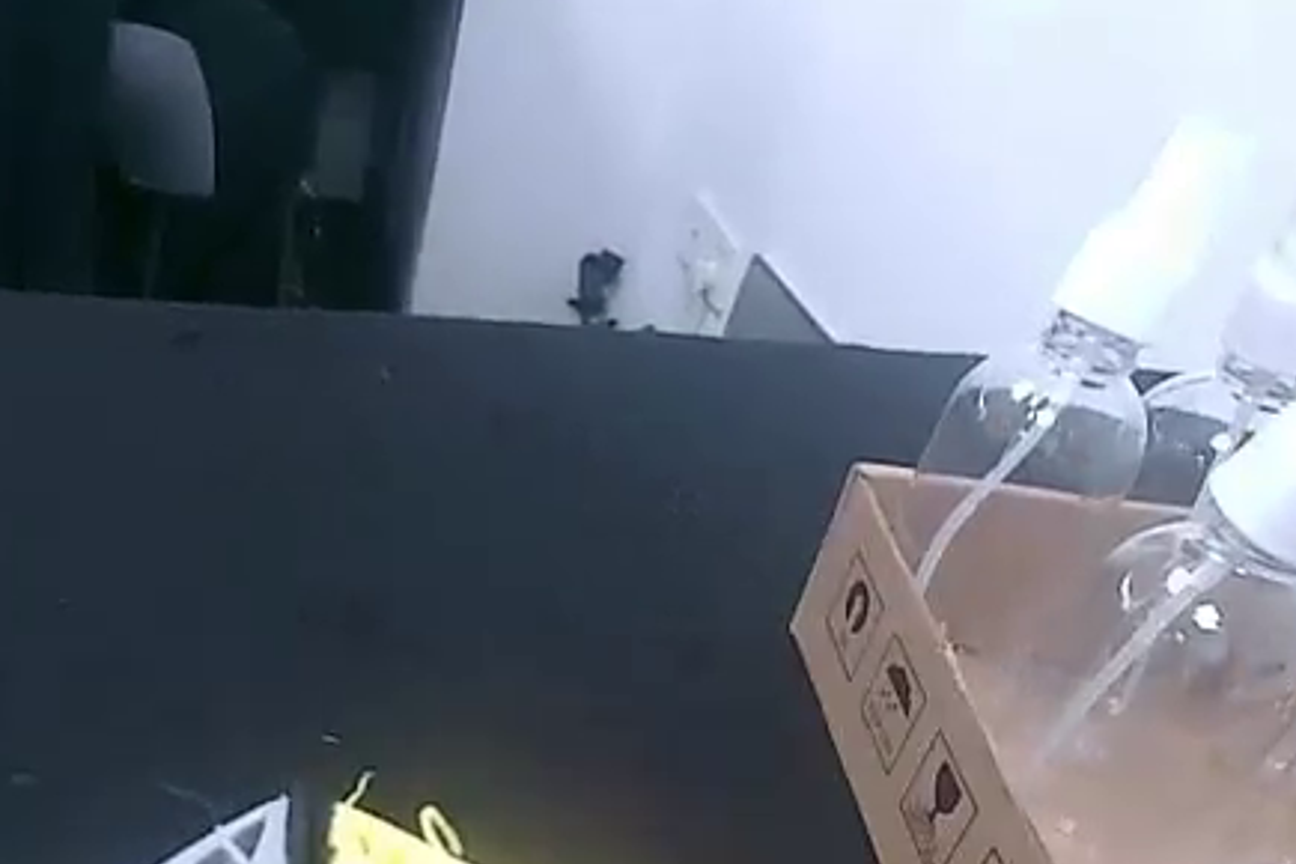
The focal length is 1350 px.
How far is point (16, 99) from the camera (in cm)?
66.9
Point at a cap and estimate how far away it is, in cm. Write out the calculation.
Pixel: (1148, 248)
Edge pixels: (1126, 205), (1203, 257)
Span in pixels = sqrt((1203 - 1126)**2 + (257 - 205)**2) = 93 px
Actual span ~ 1.7 cm
Depth = focal length * actual span / span in pixels = 1350 * 1.7 / 93 = 24.7 cm
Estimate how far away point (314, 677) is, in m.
0.329
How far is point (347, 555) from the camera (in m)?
0.370
